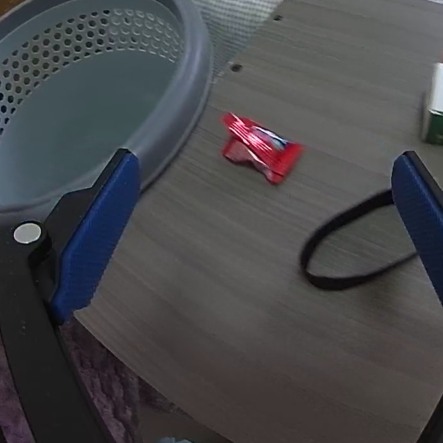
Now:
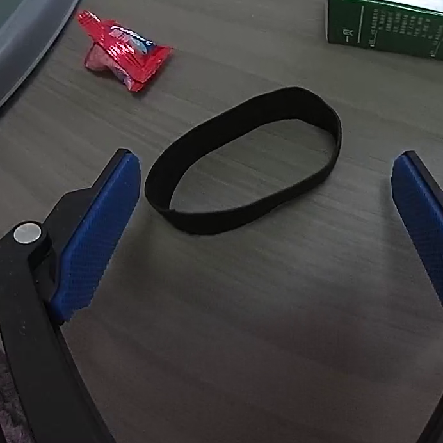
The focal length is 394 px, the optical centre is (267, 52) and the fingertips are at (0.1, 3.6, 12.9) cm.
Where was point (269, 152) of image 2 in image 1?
[388, 232]
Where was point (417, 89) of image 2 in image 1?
out of view
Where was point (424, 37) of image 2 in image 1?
out of view
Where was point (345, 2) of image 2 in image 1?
out of view
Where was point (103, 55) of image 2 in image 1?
[245, 150]
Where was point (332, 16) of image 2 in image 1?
[431, 127]
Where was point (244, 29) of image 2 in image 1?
[359, 131]
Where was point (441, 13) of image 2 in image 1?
out of view
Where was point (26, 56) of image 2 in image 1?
[171, 143]
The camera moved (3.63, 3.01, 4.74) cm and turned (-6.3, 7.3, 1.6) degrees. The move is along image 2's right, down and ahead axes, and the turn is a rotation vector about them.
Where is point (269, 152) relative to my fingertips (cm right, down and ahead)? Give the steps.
In image 1: (388, 232)
Lens distortion: too large to triangulate
Estimated depth ≈ 14.4 cm
Right of the camera = (x - centre x) · depth / focal length = (269 - 267) · 14.4 / 394 = 0.1 cm
Down from the camera = (y - centre y) · depth / focal length = (152 - 52) · 14.4 / 394 = 3.7 cm
From the fingertips = (right, down, depth) - fingertips = (0.1, 3.7, 14.4) - (0.1, 3.6, 12.9) = (0.0, 0.1, 1.5) cm
Between the fingers? maybe
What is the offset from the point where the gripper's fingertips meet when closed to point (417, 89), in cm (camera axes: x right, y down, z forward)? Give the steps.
In image 1: out of view, so can't triangulate
Estimated depth ≈ 15.3 cm
Right of the camera ≈ 6.2 cm
Down from the camera ≈ 1.5 cm
From the fingertips = (right, down, depth) - fingertips = (6.2, 1.5, 15.3) - (0.1, 3.6, 12.9) = (6.1, -2.1, 2.4) cm
Between the fingers? no
